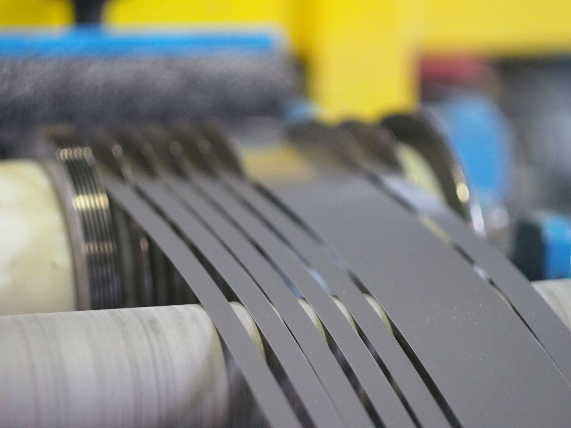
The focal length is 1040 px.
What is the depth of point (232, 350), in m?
1.322
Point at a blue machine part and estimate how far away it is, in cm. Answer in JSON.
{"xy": [478, 140], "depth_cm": 267.3}
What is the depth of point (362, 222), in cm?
154.1
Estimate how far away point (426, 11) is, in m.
3.010
